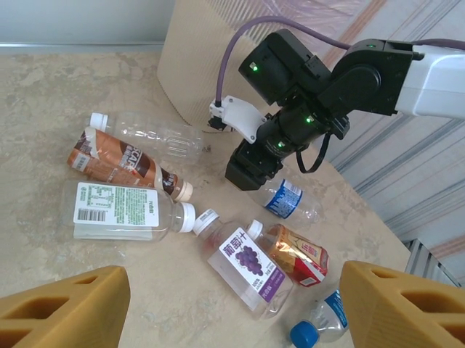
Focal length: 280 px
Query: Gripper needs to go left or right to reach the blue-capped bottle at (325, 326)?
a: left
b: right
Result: b
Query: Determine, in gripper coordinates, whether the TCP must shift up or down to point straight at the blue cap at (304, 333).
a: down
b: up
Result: a
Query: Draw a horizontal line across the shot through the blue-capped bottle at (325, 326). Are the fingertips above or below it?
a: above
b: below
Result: a
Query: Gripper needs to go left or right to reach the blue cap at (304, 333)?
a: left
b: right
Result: b
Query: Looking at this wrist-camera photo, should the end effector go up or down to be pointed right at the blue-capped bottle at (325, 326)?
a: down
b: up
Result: a
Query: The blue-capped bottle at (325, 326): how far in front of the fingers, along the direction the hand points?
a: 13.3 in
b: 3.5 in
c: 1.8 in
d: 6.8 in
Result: d
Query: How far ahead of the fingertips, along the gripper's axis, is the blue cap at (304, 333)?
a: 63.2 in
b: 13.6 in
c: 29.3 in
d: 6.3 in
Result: d
